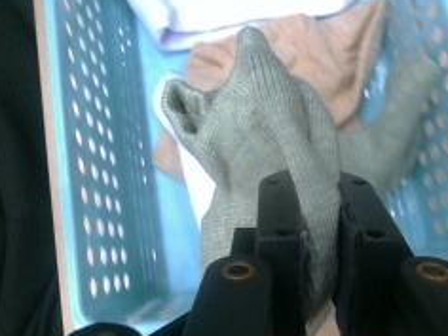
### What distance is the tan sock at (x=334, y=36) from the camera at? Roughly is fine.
~28 centimetres.

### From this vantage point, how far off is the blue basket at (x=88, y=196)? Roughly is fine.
~22 centimetres.

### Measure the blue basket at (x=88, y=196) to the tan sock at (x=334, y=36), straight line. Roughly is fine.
~19 centimetres.

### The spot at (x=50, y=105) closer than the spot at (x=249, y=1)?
Yes.

